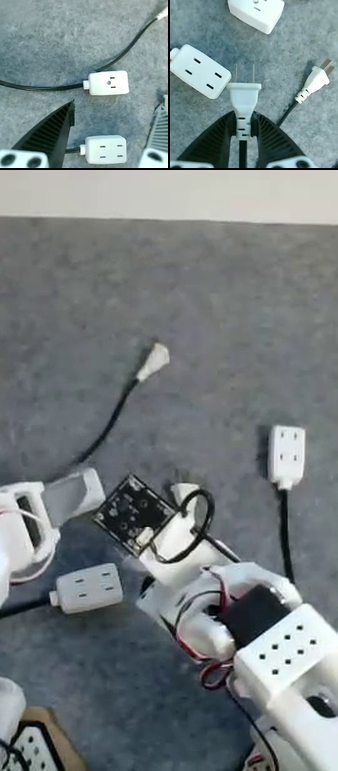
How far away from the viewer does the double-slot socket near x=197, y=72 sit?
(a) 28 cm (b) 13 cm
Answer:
(b)
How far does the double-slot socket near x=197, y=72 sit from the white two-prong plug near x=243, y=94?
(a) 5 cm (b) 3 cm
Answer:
(a)
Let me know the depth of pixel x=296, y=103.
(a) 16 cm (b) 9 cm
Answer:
(a)
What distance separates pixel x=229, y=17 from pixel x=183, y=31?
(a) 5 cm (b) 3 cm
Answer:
(a)
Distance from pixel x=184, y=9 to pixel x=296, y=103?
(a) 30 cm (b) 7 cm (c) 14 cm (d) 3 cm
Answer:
(c)
